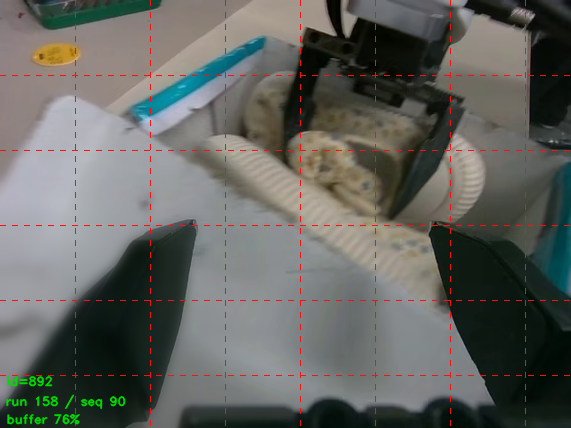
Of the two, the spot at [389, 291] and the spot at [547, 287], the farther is the spot at [389, 291].
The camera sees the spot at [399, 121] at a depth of nineteen centimetres.
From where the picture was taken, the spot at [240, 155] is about seventeen centimetres away.
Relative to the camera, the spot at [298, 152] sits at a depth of nineteen centimetres.
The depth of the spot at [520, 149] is twenty centimetres.
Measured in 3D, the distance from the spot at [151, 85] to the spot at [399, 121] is twenty-six centimetres.
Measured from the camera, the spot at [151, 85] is thirty-four centimetres away.
